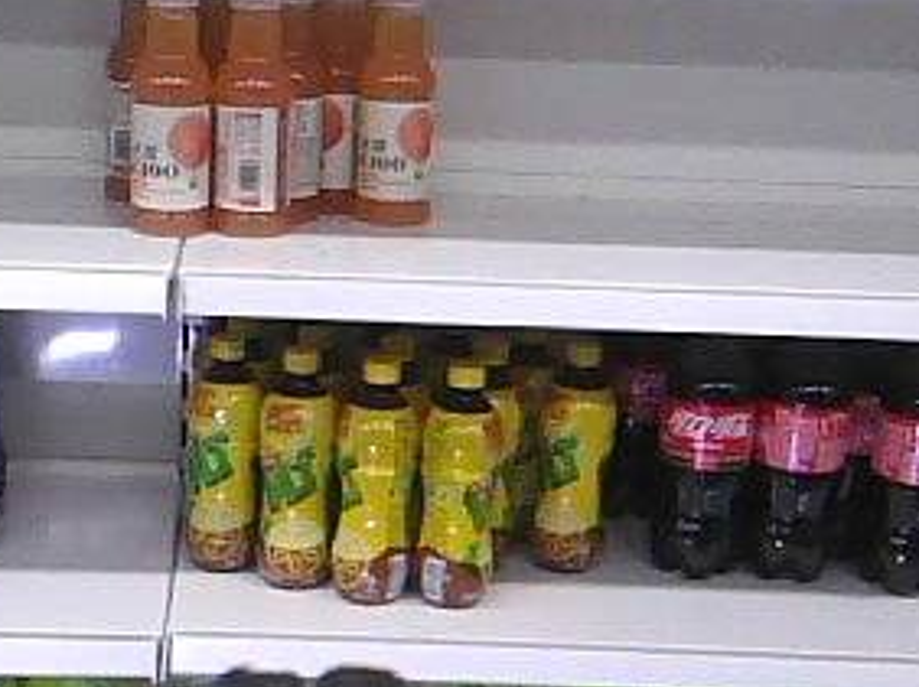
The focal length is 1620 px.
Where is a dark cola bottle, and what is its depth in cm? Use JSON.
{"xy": [712, 405], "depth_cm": 135.8}
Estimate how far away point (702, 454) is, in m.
1.369
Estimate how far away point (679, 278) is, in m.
1.222
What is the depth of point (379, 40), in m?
1.330
